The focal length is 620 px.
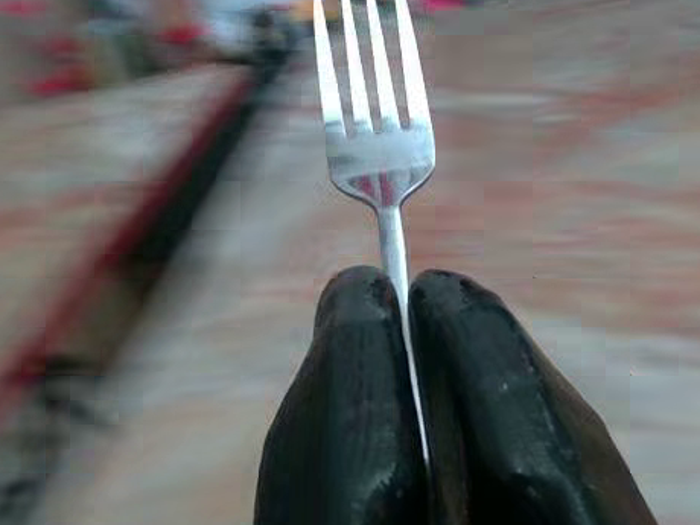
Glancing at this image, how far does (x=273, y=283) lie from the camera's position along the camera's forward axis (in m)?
0.348

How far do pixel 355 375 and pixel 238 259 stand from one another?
12.70 inches

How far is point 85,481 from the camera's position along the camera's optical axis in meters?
0.257

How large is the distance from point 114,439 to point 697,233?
28.8 cm

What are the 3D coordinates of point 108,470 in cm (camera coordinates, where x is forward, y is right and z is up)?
(25.9, -10.1, -8.8)

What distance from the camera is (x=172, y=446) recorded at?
0.260 m

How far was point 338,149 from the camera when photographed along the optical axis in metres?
0.125

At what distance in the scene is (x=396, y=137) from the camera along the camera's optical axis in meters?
0.125

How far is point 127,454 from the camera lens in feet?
0.863

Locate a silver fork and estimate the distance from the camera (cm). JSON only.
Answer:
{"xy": [376, 148], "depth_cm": 12.5}

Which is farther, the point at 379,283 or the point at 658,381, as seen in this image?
the point at 658,381

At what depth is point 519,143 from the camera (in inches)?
16.55

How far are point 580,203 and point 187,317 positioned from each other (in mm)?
226

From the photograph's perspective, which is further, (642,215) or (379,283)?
(642,215)

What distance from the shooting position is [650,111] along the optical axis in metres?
0.417

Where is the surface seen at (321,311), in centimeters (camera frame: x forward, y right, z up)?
(8.8, -0.4, -0.7)

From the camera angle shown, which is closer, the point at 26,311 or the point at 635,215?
the point at 635,215

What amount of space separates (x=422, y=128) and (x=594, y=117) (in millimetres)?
347
